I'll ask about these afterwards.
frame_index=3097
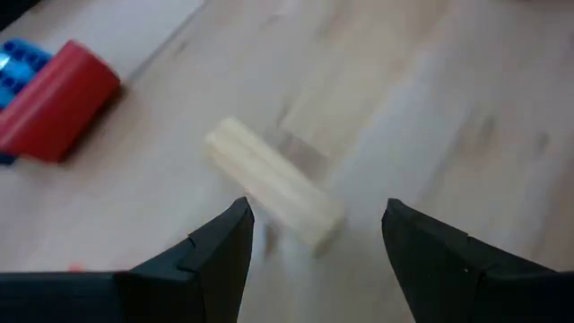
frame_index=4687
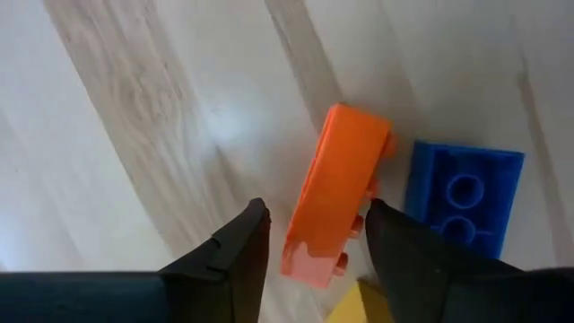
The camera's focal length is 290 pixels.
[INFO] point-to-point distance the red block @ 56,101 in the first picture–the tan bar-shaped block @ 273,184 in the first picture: 110 mm.
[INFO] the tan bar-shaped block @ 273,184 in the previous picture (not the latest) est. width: 25 mm.
